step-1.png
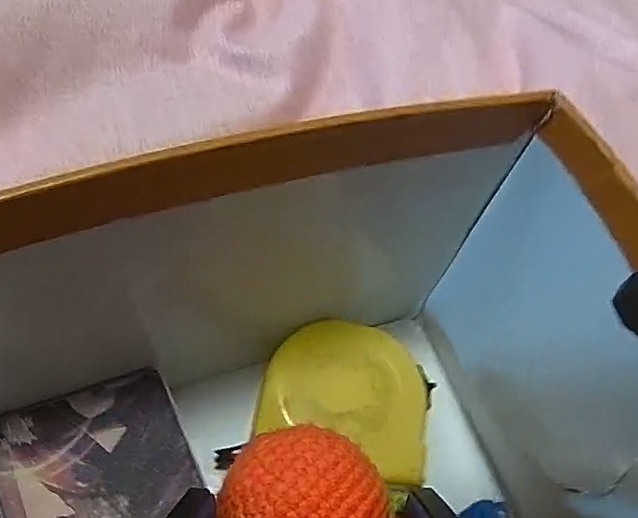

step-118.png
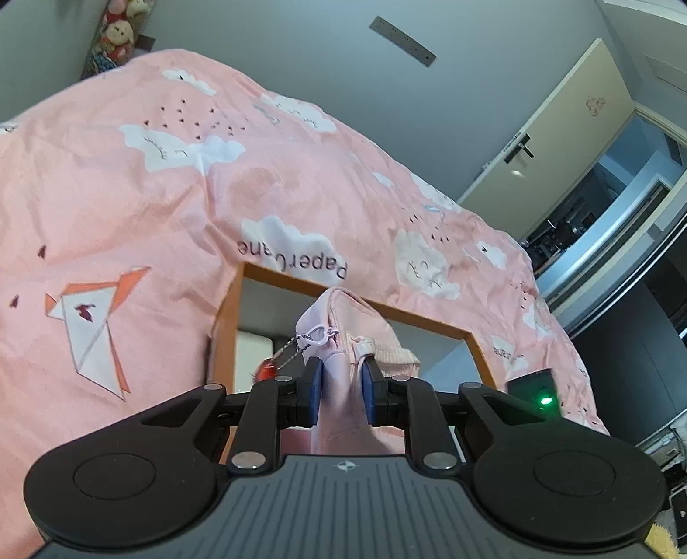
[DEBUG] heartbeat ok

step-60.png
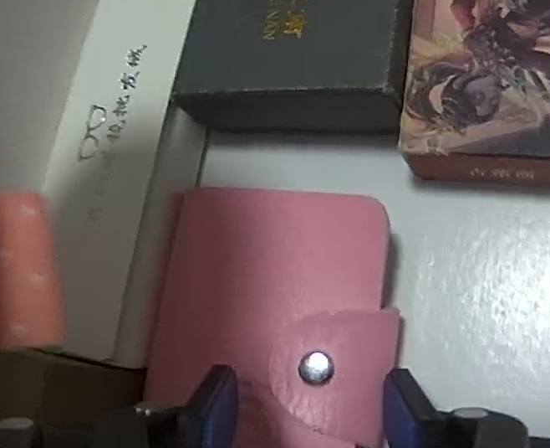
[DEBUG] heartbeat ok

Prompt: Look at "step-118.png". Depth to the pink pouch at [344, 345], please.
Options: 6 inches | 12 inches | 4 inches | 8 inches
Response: 6 inches

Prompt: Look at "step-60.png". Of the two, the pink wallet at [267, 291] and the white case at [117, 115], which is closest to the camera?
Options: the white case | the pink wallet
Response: the pink wallet

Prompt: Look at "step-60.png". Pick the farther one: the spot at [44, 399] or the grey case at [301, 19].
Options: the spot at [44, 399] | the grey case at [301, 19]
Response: the grey case at [301, 19]

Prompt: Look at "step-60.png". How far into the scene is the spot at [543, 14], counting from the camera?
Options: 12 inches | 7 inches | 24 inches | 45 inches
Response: 7 inches

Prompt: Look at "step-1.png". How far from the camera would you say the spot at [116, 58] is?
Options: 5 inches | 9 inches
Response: 9 inches

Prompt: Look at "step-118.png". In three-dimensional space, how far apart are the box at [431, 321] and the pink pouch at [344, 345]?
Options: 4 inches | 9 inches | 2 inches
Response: 9 inches

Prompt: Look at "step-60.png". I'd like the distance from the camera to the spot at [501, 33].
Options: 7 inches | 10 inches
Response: 7 inches

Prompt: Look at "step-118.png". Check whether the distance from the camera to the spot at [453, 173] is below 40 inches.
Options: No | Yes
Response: No

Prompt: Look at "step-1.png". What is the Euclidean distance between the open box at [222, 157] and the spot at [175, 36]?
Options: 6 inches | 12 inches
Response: 6 inches

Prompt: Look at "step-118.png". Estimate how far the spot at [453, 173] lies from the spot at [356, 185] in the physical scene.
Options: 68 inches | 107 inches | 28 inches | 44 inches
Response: 68 inches

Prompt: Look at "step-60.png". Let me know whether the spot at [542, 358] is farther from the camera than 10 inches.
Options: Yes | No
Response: No

